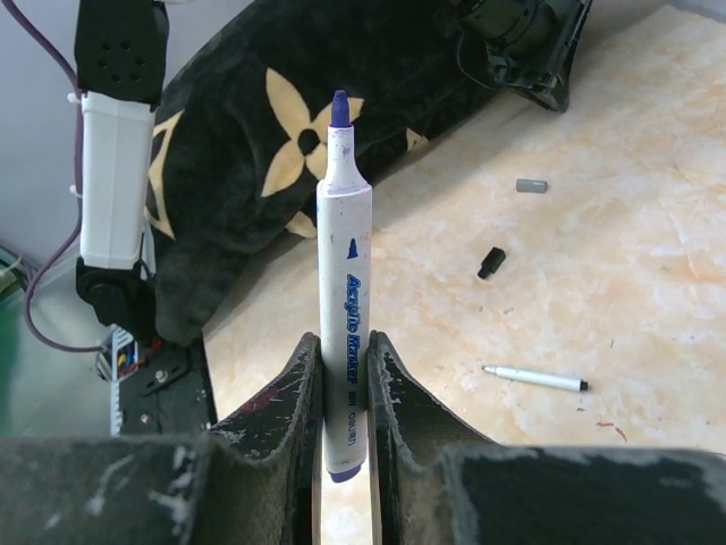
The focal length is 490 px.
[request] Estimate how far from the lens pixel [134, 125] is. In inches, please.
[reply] Pixel [134, 125] sits about 16.5 inches away.
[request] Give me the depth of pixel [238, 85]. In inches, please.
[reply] Maybe 20.4 inches.
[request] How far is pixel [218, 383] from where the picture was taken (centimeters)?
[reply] 54.7 centimeters, roughly.
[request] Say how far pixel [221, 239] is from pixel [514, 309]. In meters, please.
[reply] About 0.319 meters apart.
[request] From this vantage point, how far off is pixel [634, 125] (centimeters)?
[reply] About 51.4 centimeters.
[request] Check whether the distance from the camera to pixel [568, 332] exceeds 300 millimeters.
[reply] yes
